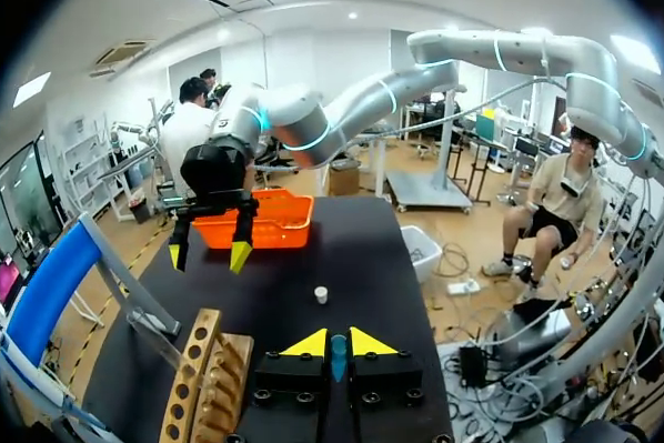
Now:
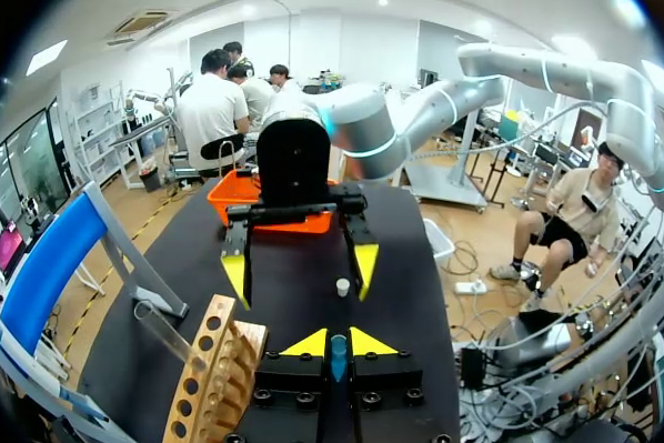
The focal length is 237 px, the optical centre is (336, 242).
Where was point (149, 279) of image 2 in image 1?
[144, 301]
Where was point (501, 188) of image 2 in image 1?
[485, 186]
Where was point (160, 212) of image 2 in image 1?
[151, 242]
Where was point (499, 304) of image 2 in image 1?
[494, 300]
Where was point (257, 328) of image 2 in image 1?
[243, 338]
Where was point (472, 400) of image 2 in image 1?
[477, 397]
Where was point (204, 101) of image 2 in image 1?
[186, 130]
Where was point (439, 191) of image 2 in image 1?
[423, 197]
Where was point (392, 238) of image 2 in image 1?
[368, 243]
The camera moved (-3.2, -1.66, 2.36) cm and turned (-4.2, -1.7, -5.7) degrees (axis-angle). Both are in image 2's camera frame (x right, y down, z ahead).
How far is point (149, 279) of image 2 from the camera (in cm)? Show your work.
In image 1: (144, 301)
Lens distortion: too large to triangulate
Depth ≈ 28.5 cm
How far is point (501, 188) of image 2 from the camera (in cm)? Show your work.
In image 1: (485, 186)
Lens distortion: too large to triangulate
Depth ≈ 255.9 cm
